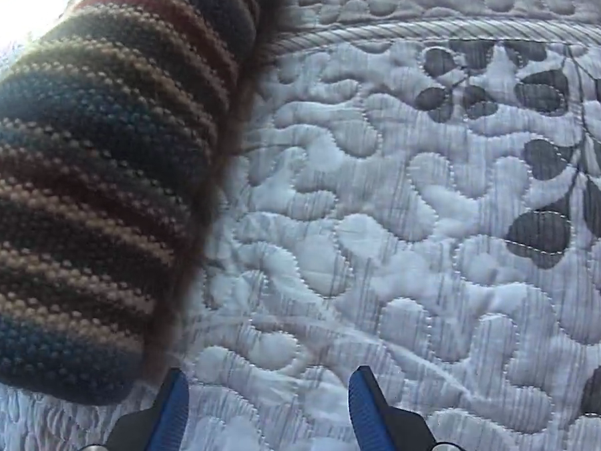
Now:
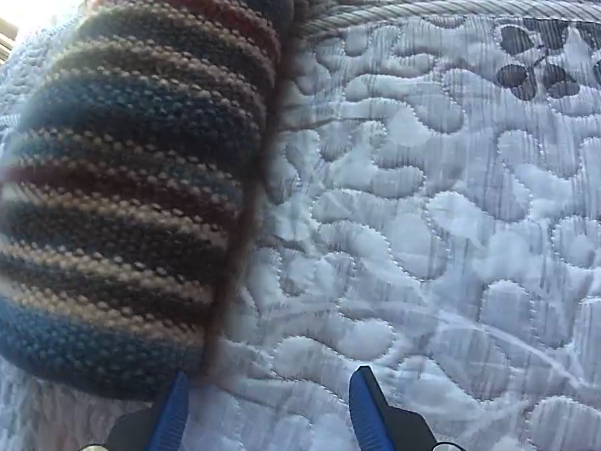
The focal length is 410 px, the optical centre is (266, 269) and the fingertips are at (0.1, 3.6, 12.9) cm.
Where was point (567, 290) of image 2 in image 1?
[464, 307]
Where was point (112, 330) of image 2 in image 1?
[63, 333]
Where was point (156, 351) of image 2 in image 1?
[101, 355]
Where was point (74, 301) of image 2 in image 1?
[25, 303]
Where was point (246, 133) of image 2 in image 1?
[193, 149]
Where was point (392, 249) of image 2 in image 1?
[299, 268]
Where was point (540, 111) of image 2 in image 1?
[454, 133]
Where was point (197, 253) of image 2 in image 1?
[137, 264]
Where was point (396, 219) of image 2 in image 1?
[305, 240]
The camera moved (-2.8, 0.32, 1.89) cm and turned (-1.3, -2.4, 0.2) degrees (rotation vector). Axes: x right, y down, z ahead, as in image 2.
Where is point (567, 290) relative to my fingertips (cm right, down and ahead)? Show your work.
In image 1: (464, 307)
Lens distortion: too large to triangulate
Depth ~ 11.8 cm
Right of the camera ~ 10.8 cm
Down from the camera ~ 0.7 cm
From the fingertips = (right, down, depth) - fingertips = (10.8, 0.7, 11.8) - (0.1, 3.6, 12.9) = (10.7, -2.9, -1.1) cm
Between the fingers? no
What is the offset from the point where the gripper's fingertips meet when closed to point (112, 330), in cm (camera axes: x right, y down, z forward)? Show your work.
In image 1: (63, 333)
Lens distortion: too large to triangulate
Depth ~ 15.3 cm
Right of the camera ~ -6.1 cm
Down from the camera ~ 2.4 cm
From the fingertips = (right, down, depth) - fingertips = (-6.1, 2.4, 15.3) - (0.1, 3.6, 12.9) = (-6.2, -1.2, 2.4) cm
Between the fingers? no
